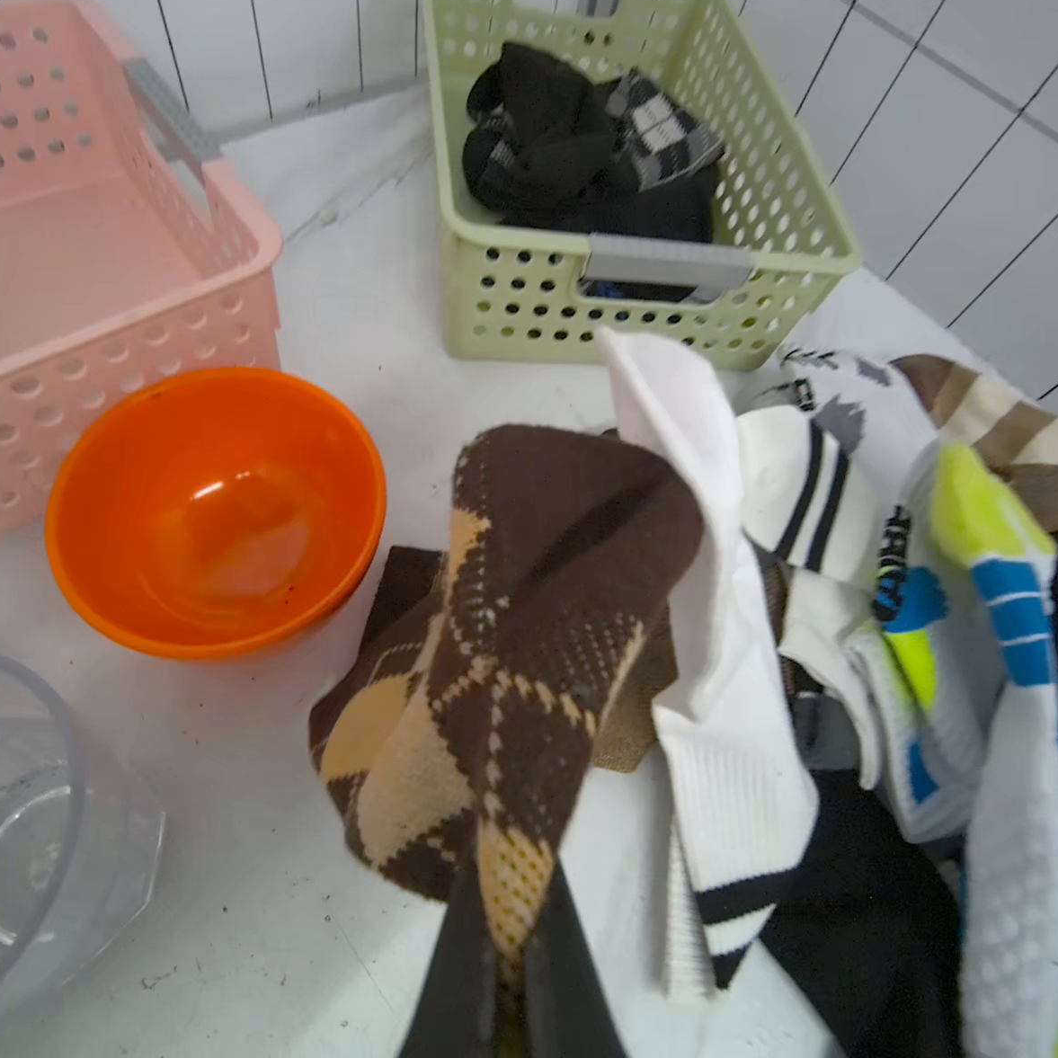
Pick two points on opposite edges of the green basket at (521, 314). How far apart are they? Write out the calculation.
True span ≈ 22.1 cm
Edges: (439, 174), (823, 174)
Apparent span = 823 - 439 = 384 px
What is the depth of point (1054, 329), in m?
0.425
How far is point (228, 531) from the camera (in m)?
0.243
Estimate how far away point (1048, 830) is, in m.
0.189
